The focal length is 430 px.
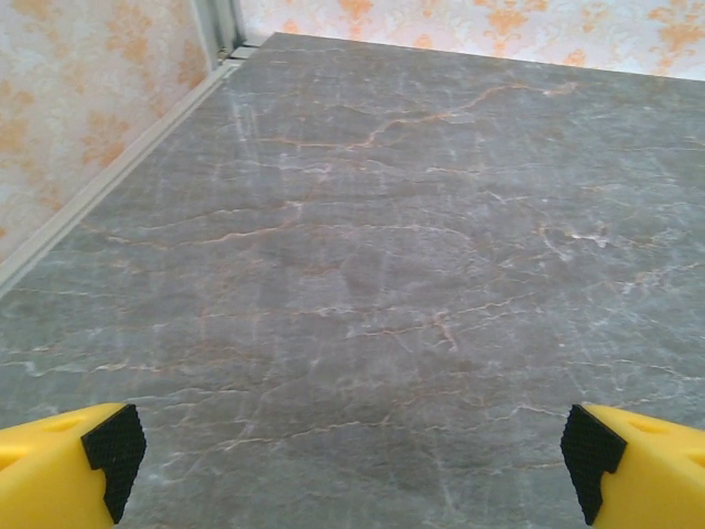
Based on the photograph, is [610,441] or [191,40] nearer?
[610,441]

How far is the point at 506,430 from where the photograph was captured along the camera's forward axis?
175mm

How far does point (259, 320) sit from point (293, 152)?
0.14 meters

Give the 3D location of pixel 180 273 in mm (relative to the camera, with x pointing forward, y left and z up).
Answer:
(233, 90, -4)

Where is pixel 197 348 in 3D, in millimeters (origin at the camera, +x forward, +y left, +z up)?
(203, 70, -39)

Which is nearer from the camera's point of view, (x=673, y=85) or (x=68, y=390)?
(x=68, y=390)

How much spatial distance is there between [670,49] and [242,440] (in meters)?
0.45

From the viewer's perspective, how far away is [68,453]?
0.234 feet

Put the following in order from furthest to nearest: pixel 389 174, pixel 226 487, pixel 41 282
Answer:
pixel 389 174 > pixel 41 282 > pixel 226 487

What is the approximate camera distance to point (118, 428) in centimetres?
8.5

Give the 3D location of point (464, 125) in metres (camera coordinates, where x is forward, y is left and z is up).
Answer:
(0.320, -0.087, 0.104)

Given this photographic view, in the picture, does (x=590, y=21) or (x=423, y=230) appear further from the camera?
(x=590, y=21)

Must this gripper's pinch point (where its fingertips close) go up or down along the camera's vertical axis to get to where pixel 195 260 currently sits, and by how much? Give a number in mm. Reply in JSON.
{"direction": "up", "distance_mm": 37}

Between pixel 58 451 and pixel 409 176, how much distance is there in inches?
9.67

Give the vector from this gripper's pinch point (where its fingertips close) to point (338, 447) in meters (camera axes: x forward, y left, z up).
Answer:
(0.079, 0.005, -0.038)

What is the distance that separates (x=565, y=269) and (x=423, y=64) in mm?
244

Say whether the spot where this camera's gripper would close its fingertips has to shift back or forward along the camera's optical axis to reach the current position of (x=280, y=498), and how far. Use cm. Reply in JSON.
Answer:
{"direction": "forward", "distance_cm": 6.8}

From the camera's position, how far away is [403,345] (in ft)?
0.66

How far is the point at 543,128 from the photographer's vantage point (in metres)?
0.32

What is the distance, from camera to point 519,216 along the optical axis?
256mm

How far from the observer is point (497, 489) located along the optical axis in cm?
16.1

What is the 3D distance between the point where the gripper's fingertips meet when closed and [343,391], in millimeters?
97

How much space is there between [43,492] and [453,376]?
0.514ft

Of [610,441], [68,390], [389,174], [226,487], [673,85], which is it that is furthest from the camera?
[673,85]

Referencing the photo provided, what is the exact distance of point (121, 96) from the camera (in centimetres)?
36.6

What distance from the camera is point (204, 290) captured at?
0.23 metres

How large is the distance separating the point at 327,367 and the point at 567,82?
321 millimetres
